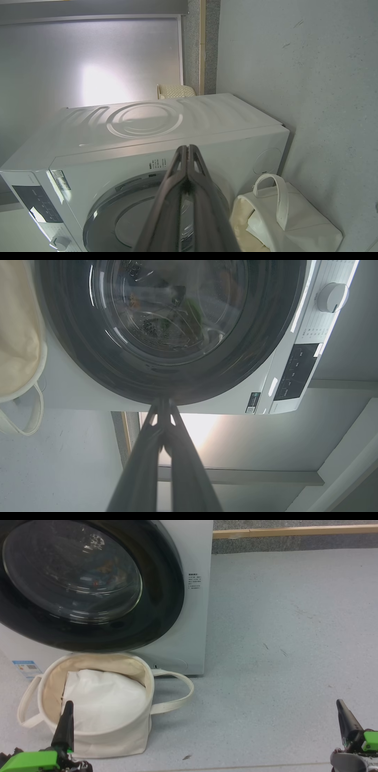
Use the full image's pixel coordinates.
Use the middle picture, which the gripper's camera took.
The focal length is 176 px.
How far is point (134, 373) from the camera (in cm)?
42.5
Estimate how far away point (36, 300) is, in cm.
36.0
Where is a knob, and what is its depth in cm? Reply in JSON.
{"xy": [332, 297], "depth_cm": 31.8}
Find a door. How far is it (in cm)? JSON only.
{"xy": [260, 330], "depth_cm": 35.5}
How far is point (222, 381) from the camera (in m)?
0.40
